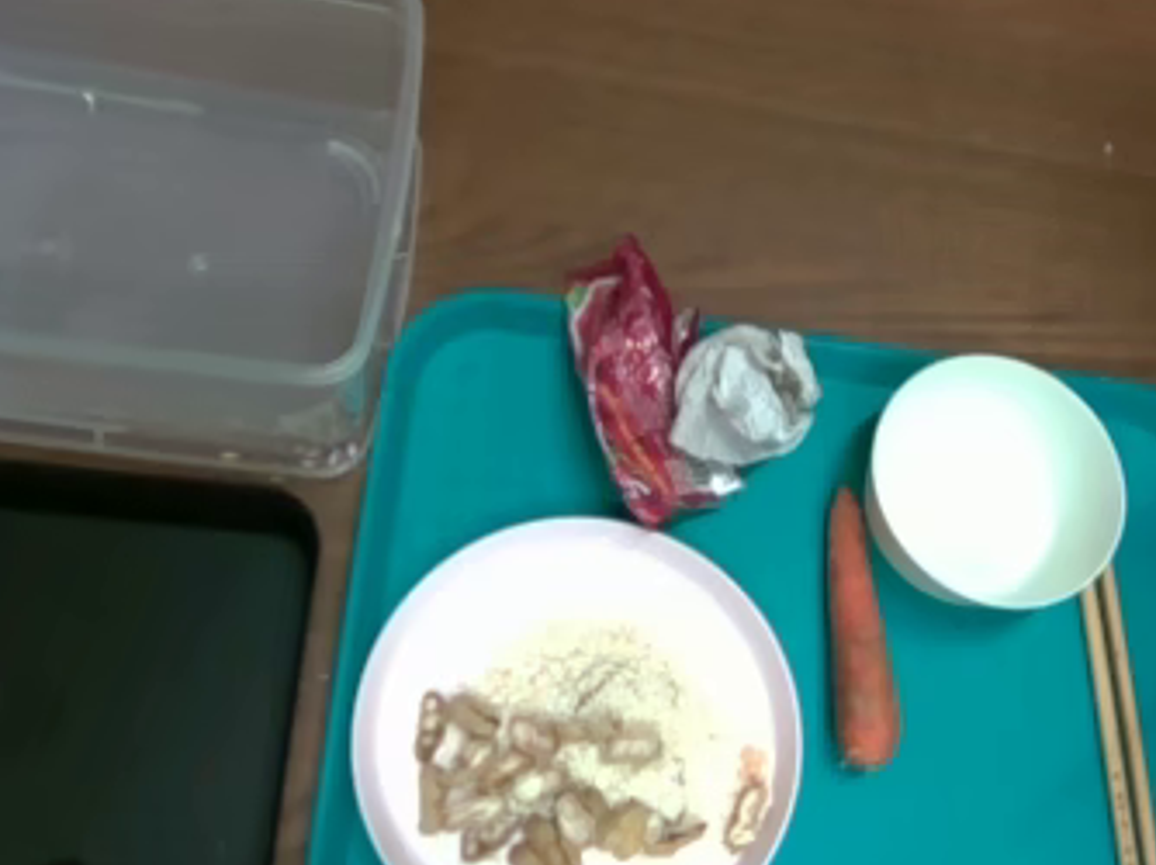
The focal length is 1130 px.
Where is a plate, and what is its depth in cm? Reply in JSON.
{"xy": [569, 569], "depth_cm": 49.2}
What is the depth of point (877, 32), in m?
0.626
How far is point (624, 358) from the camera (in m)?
0.512
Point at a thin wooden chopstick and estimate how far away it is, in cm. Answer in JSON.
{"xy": [1109, 586], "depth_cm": 54.5}
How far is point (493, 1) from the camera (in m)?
0.592
